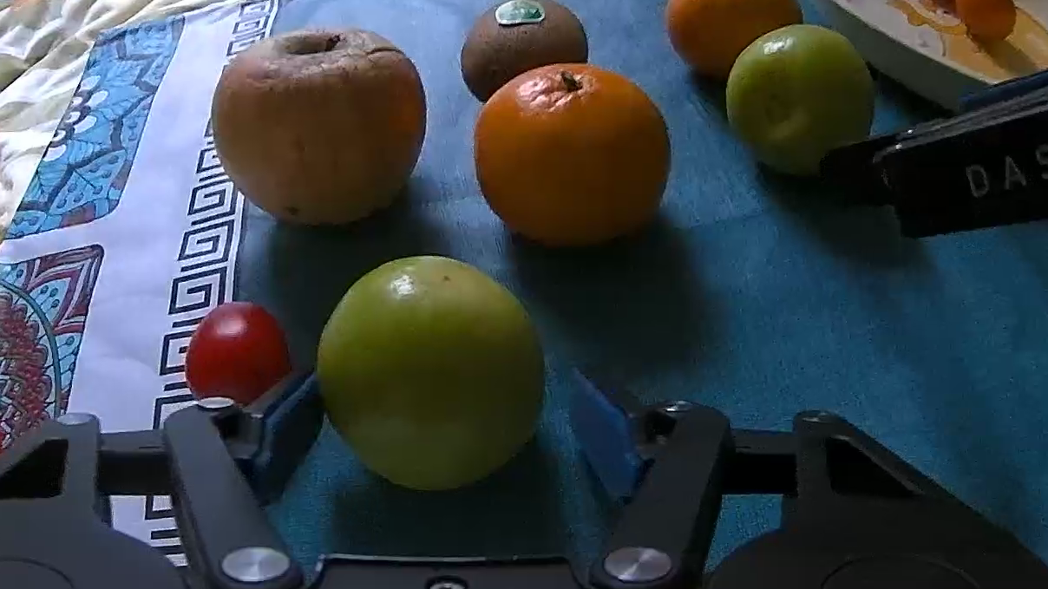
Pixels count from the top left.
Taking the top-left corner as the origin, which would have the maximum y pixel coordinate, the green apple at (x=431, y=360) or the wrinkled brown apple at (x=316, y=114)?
the green apple
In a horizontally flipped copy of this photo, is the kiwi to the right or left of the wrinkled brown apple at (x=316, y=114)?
left
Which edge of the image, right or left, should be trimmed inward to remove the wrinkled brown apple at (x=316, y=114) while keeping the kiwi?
left
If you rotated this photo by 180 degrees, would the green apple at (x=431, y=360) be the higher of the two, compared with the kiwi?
yes
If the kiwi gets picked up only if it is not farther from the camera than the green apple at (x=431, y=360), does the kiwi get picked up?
no
